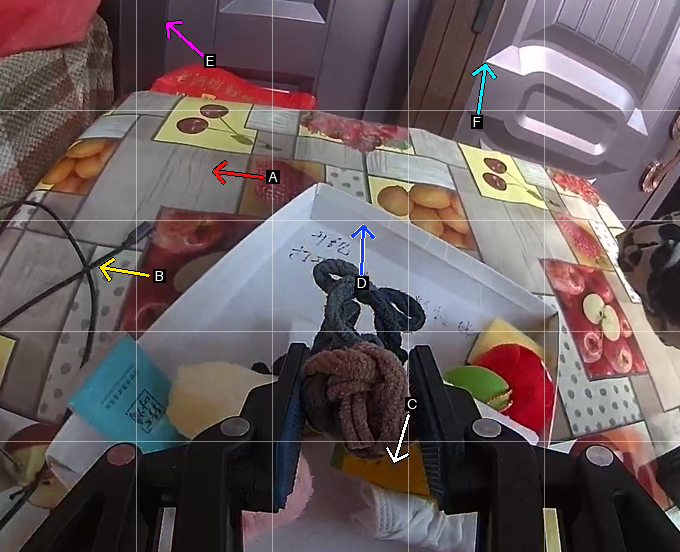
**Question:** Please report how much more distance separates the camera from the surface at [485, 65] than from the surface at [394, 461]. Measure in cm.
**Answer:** 47.3

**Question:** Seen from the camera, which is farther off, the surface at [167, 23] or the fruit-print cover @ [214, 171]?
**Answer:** surface at [167, 23]

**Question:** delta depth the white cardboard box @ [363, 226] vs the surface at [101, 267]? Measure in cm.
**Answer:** 6.7

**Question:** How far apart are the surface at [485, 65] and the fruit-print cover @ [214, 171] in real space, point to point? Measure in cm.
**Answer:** 59.8

